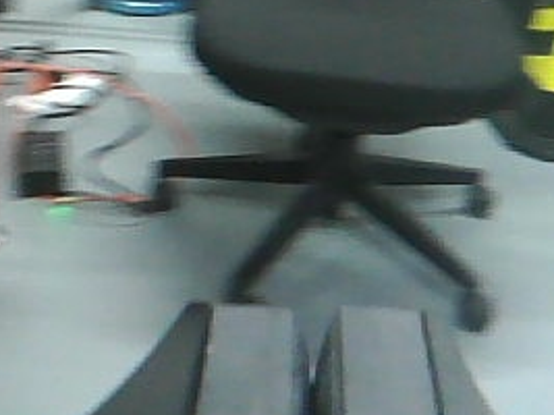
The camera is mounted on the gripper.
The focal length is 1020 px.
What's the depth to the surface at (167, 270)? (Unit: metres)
~1.679 m
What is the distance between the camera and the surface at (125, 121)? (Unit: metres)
~2.150 m
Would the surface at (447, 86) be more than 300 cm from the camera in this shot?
No
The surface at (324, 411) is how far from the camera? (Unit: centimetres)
~10.2 cm
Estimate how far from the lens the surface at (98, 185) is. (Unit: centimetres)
~189.4 cm
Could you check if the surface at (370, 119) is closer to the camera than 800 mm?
No
